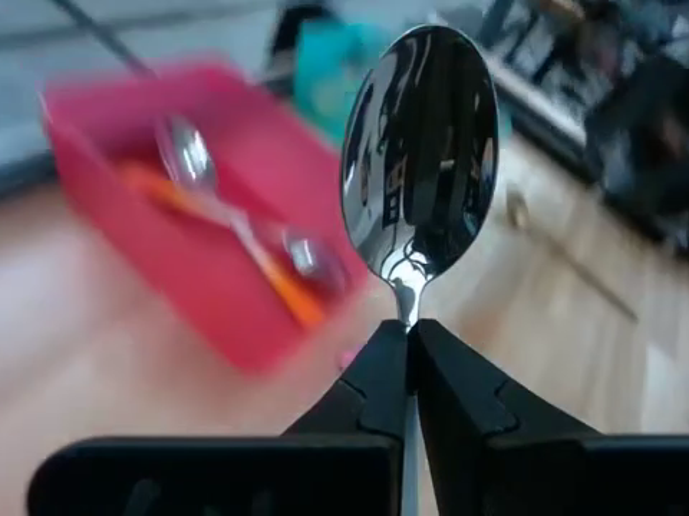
1. Less than 80 cm from the camera: is that where the spot at (538, 347) is? Yes or no?
Yes
2. how far away is the spot at (48, 367) from the spot at (267, 263)
12.8 cm
3. how far away is the spot at (48, 367) from the camera in this shot
22.2 cm
